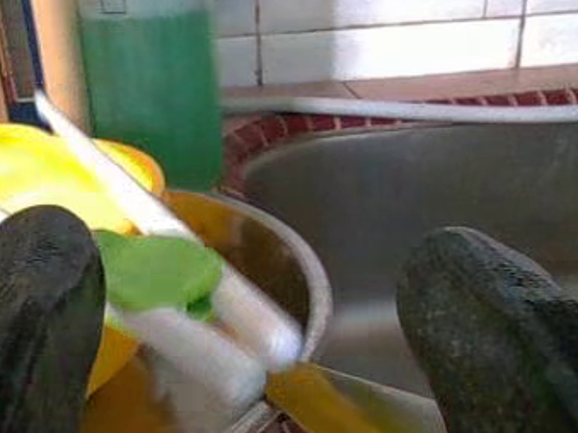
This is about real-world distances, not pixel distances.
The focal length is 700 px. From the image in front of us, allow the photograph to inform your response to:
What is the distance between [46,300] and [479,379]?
5.2 cm

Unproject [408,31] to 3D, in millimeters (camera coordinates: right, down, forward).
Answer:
(84, -132, 507)

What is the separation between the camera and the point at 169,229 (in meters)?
0.15

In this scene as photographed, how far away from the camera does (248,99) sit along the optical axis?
429 mm

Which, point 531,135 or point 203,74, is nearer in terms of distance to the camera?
point 203,74

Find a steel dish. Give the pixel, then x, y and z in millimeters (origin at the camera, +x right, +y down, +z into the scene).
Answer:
(295,292), at (2, 21, 195)

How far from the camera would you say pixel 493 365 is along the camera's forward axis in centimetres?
8.2

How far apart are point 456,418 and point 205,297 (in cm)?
5.3

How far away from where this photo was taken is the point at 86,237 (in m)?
0.09

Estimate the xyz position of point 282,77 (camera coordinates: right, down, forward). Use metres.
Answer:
(-0.006, -0.100, 0.501)

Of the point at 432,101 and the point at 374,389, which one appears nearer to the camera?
the point at 374,389

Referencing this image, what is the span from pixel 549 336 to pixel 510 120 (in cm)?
39.2

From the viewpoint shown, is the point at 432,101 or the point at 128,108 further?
the point at 432,101

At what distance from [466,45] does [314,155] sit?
0.555 feet

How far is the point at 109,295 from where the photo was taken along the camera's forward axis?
125 millimetres

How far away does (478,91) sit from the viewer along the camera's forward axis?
485 millimetres

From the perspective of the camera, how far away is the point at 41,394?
0.07 m

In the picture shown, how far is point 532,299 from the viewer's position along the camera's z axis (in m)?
0.08
